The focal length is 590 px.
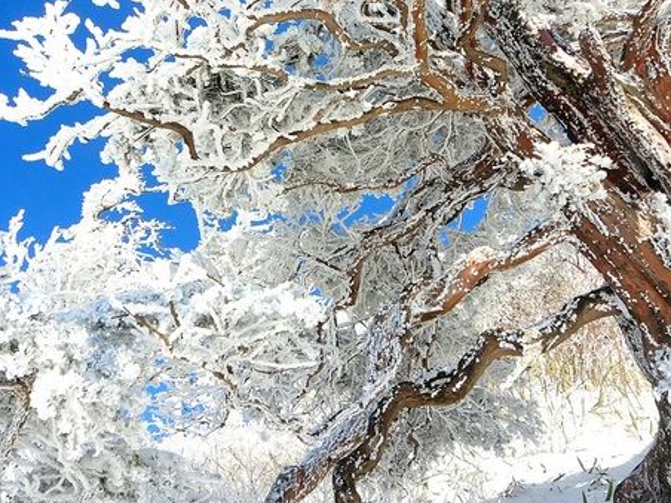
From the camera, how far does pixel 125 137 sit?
4.87 m

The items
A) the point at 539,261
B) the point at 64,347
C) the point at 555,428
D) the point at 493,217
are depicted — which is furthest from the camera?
the point at 539,261

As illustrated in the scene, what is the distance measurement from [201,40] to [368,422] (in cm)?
305

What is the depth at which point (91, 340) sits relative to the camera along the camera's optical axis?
3332 millimetres

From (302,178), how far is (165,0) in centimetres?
285

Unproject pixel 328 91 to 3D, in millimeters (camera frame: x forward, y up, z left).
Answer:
(4819, 1347, 75)

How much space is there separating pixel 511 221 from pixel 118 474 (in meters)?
5.38

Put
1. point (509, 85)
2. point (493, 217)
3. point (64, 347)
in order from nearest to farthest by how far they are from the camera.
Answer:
point (64, 347) < point (509, 85) < point (493, 217)

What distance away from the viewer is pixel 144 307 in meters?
3.49

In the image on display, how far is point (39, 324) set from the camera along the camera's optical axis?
120 inches

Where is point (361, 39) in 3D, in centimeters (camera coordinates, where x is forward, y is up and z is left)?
(514, 190, -21)

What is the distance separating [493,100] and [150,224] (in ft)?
18.3

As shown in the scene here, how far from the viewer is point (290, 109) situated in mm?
4889

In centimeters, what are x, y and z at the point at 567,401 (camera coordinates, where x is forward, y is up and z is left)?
(1136, -256, -401)

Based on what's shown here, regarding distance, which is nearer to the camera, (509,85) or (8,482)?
(8,482)

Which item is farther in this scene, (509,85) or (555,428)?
(555,428)

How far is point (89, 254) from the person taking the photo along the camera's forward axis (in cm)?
880

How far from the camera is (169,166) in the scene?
203 inches

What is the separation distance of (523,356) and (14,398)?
3.76 m

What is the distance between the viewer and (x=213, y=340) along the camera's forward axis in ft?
12.0

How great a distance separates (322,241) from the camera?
6550 mm

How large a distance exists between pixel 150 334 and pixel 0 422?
989 mm

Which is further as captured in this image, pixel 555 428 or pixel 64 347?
pixel 555 428
